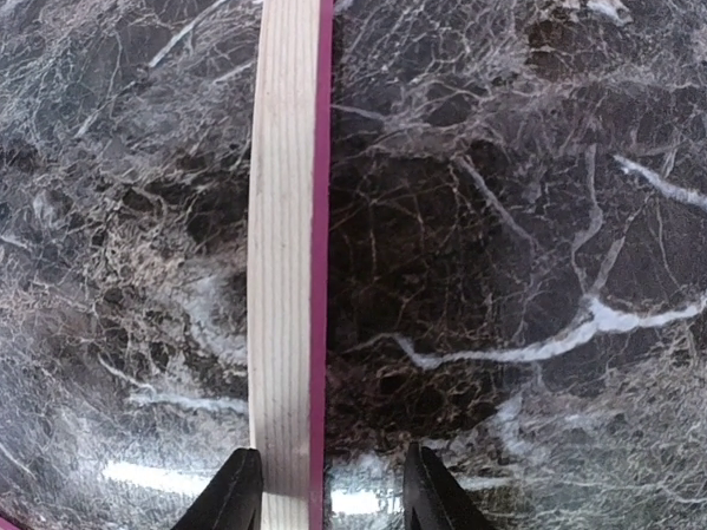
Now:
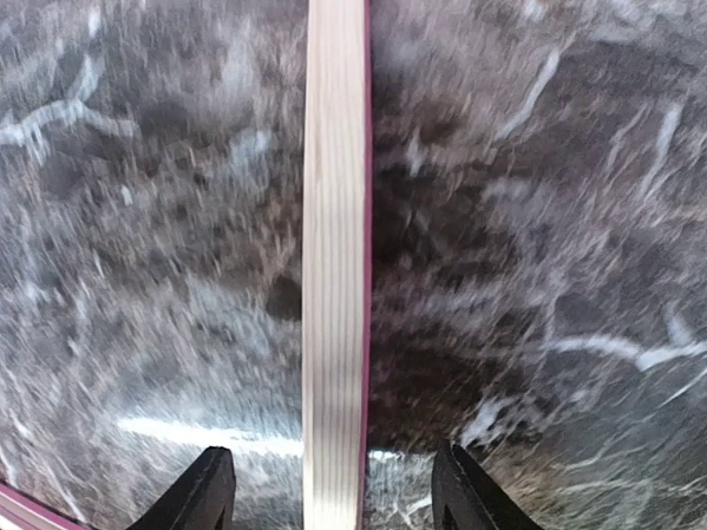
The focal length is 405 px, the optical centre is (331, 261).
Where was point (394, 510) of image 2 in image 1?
out of view
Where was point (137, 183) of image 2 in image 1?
[47, 515]
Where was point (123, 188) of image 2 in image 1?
[38, 512]
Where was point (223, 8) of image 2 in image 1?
[61, 391]
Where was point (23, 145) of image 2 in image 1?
out of view
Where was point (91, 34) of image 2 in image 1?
out of view
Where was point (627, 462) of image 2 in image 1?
out of view
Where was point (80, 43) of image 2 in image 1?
out of view
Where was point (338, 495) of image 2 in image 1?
out of view
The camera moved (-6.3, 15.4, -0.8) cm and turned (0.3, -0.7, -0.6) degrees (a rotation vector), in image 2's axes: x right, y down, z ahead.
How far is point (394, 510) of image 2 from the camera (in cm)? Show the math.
Same point in image 1: out of view, so can't triangulate
Estimated depth: about 12.7 cm
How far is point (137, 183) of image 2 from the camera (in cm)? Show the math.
Same point in image 1: (47, 515)
Lens distortion: too large to triangulate
Estimated depth: about 14.6 cm
